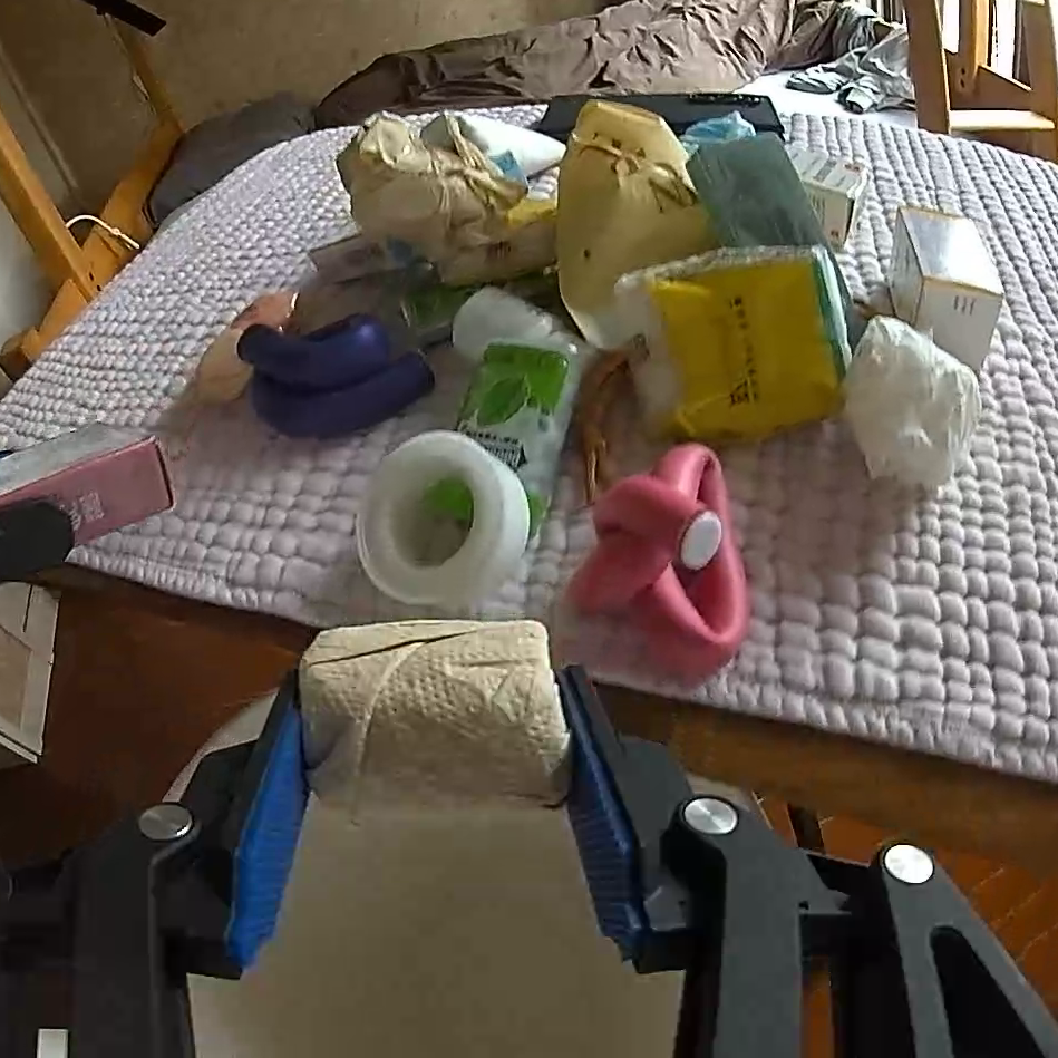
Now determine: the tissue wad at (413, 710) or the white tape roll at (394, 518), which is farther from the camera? the white tape roll
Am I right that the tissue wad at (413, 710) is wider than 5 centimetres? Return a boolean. false
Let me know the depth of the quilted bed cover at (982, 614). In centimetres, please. 15.6 centimetres
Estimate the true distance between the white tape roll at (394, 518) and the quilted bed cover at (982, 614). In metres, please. 0.185 metres
